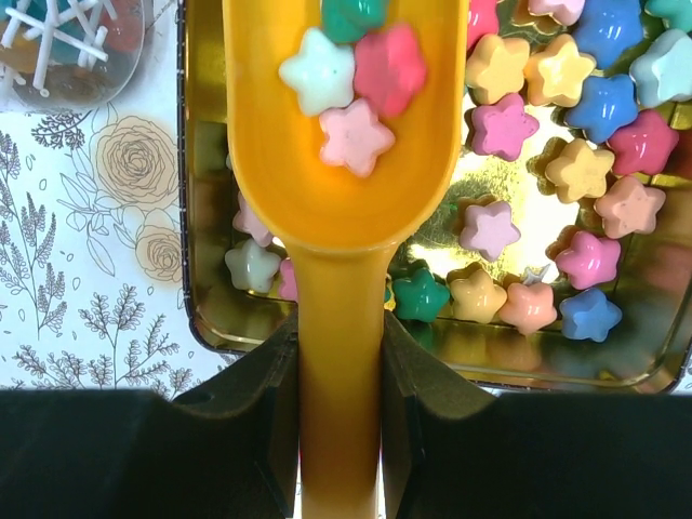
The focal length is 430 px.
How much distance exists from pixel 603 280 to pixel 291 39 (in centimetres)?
14.7

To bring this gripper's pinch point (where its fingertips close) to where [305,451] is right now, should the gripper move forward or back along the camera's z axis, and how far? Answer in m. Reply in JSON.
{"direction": "back", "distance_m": 0.036}

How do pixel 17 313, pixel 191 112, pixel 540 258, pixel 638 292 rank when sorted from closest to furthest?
pixel 191 112 < pixel 638 292 < pixel 540 258 < pixel 17 313

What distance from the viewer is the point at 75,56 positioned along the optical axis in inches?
5.60

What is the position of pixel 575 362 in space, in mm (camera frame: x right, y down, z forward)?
(94, 40, 173)

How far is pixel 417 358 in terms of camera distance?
0.099m

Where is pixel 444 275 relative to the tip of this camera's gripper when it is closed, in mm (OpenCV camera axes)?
(44, -14, 37)

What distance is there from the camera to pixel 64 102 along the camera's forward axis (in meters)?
0.150

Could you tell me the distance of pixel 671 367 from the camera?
0.142 meters

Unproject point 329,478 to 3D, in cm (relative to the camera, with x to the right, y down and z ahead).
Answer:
(-0.5, 5.8, 11.4)

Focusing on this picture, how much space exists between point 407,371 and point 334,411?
0.029m

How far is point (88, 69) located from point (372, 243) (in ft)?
0.405

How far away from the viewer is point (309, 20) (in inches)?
4.50

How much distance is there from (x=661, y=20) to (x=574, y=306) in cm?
10.6

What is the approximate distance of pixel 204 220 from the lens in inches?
6.15

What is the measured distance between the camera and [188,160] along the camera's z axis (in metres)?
0.143

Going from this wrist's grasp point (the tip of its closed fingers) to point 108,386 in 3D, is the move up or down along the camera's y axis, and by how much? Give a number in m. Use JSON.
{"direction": "down", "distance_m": 0.047}

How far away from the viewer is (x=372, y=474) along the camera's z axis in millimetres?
115

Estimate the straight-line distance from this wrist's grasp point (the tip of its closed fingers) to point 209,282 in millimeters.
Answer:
55

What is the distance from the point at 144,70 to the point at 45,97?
0.128 ft

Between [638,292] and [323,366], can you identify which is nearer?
[323,366]

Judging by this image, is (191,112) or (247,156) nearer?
(247,156)

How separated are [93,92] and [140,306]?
98 millimetres

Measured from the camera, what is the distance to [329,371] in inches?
4.22

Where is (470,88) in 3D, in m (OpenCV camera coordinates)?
(0.046, -0.065, 0.155)

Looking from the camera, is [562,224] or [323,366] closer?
[323,366]

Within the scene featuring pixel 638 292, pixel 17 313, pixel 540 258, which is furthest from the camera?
pixel 17 313
